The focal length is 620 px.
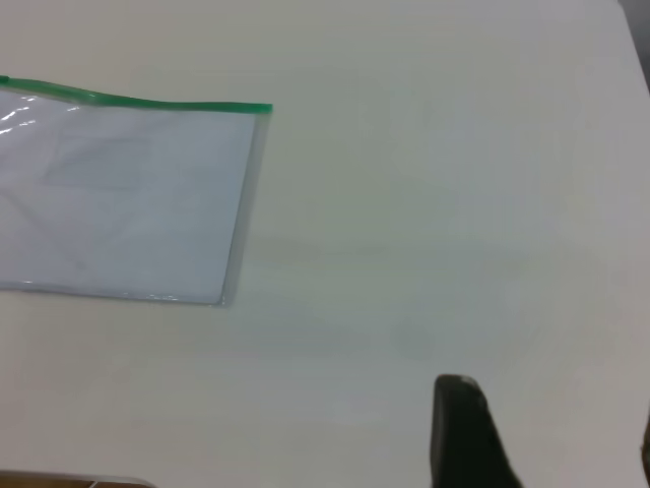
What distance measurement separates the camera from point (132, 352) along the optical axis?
47.0 cm

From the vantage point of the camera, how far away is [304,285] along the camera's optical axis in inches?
19.36

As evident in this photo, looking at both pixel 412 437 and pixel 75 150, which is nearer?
pixel 412 437

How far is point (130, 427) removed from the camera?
439mm

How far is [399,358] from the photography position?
45.5 centimetres

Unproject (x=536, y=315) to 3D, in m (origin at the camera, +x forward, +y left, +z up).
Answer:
(0.468, -0.164, -0.050)

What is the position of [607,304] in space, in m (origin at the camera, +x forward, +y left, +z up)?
(0.470, -0.217, -0.042)

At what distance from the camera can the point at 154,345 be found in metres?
0.472

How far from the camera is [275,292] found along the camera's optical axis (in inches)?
19.28

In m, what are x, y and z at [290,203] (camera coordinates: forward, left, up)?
(0.534, 0.025, 0.039)

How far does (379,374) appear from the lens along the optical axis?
44.9cm

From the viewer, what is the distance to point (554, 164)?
21.36 inches

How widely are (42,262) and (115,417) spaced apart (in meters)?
0.155

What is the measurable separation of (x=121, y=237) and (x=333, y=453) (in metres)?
0.253

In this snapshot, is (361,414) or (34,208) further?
(34,208)

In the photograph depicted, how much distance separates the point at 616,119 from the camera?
0.566 metres

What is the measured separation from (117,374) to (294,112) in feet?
0.943

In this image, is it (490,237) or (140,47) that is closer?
(490,237)

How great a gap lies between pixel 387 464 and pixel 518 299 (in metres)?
0.162

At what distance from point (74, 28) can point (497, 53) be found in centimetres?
44.4

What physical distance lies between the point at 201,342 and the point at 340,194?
17.3 centimetres
